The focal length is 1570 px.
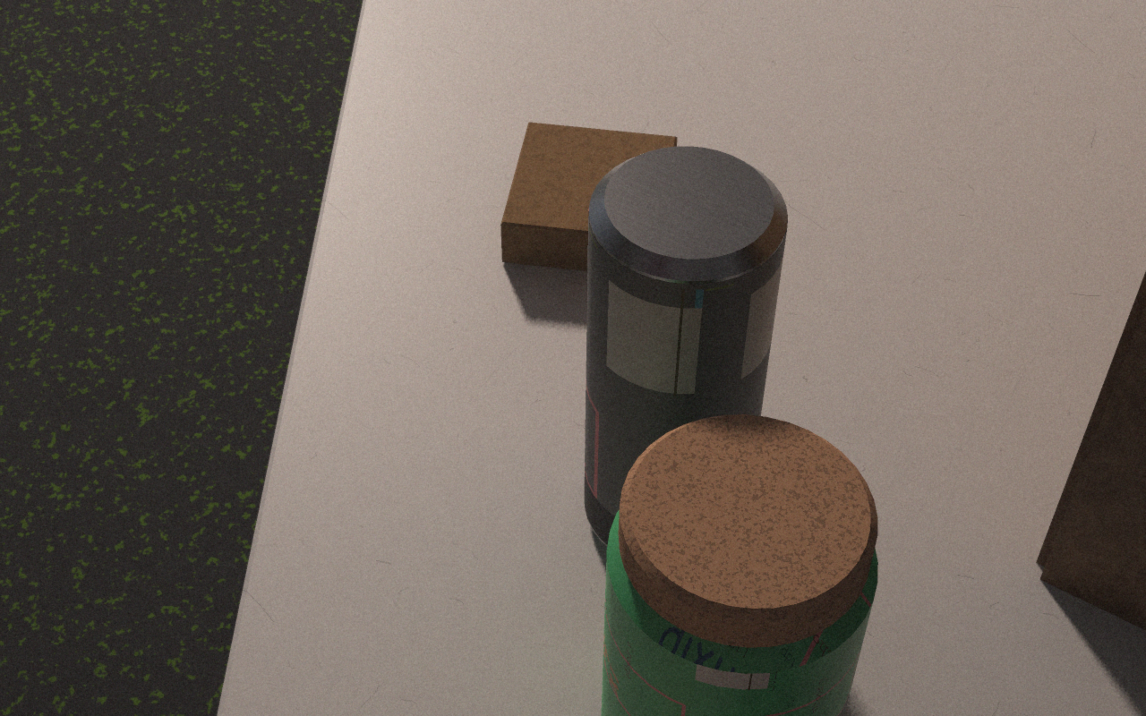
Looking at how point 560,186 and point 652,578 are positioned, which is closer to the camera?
point 652,578

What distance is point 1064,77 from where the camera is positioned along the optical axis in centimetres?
67.3

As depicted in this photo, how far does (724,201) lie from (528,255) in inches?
7.13

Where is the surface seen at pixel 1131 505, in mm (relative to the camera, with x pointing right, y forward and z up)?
(161, 453, -42)

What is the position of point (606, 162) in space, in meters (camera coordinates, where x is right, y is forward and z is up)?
(0.013, 0.601, 0.075)

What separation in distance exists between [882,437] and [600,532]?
10.8cm

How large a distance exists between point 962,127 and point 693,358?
27.8 centimetres

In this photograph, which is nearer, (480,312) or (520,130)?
(480,312)

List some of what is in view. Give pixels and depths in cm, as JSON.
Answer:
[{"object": "can", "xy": [674, 304], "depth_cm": 40.7}]

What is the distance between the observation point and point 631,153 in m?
0.60

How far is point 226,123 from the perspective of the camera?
1.79 metres

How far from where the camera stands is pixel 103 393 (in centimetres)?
150.9

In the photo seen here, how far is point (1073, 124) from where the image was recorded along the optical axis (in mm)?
651

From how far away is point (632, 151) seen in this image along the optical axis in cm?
60.6

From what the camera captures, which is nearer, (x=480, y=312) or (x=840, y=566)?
(x=840, y=566)

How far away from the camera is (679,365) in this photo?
0.42 m

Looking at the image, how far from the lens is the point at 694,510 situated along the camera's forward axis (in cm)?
37.3

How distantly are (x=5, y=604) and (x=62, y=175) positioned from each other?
0.57m
